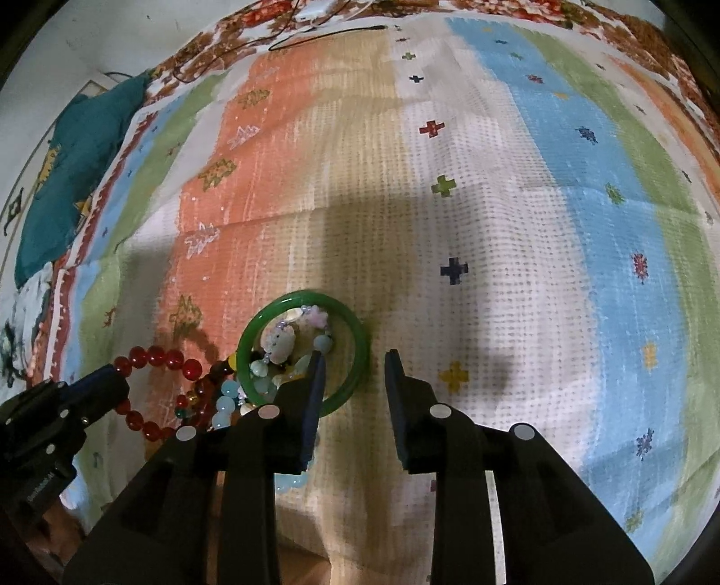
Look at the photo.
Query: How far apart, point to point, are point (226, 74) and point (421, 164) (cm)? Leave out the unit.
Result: 44.3
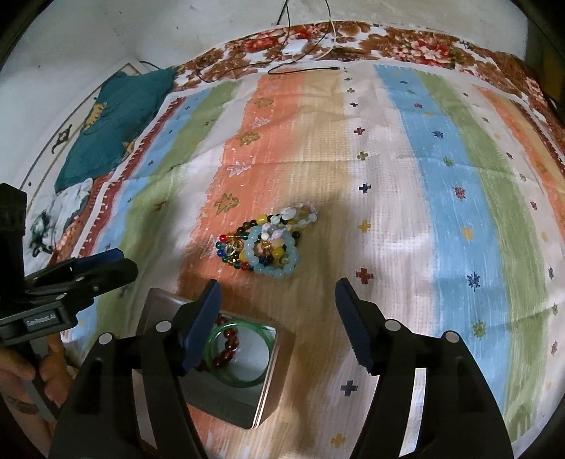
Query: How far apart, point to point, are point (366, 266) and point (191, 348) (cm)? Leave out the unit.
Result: 19.1
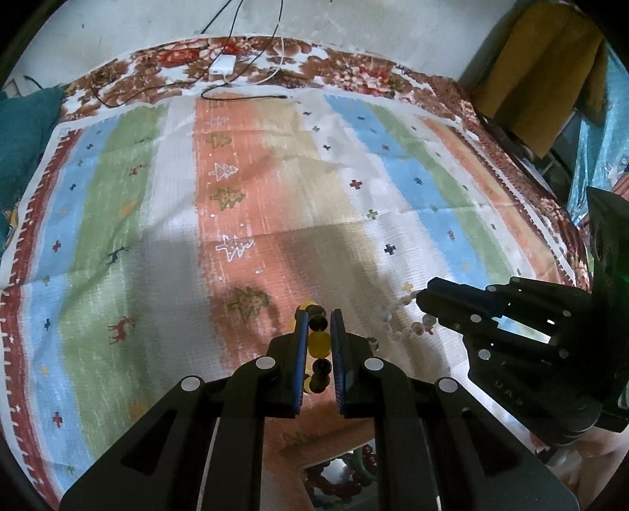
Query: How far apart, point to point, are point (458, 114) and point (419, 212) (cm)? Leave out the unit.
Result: 83.6
